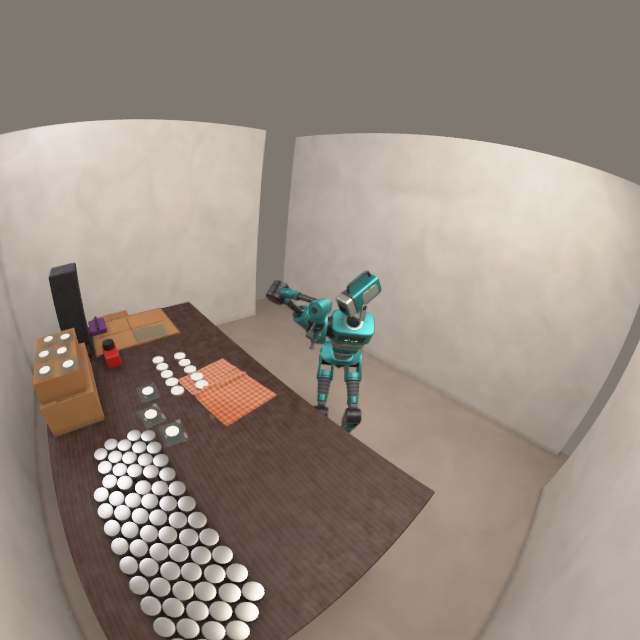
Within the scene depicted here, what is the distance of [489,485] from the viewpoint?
5.607ft

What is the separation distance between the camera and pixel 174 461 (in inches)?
37.87

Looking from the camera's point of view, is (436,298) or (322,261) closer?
(436,298)

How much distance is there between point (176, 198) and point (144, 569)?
115.56 inches

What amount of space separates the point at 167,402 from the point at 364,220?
2489mm

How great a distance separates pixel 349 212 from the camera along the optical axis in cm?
301.9

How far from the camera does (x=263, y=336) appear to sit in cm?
339.8

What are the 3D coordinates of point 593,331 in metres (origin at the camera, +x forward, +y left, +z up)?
(1.579, -2.092, -0.088)

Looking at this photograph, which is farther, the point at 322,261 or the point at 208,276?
the point at 322,261

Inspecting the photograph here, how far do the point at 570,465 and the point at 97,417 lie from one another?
9.162ft

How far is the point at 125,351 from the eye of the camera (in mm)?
1545

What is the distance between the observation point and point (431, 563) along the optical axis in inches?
47.57

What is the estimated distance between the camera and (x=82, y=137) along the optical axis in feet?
5.286

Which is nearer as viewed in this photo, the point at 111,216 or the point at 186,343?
the point at 186,343

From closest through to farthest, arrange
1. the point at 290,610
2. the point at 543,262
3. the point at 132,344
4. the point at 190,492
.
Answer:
1. the point at 290,610
2. the point at 190,492
3. the point at 132,344
4. the point at 543,262

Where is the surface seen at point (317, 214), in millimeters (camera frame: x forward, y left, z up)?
(3350, 30, 1247)

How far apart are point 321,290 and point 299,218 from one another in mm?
960

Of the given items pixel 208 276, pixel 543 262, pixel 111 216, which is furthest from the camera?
pixel 208 276

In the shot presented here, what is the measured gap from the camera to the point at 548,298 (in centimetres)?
182.2

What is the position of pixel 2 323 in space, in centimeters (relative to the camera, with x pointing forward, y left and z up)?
(138.5, 254.4, -2.8)

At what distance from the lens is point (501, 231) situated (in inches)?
77.99

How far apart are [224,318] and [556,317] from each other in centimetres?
350.5

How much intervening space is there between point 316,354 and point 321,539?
2427 mm
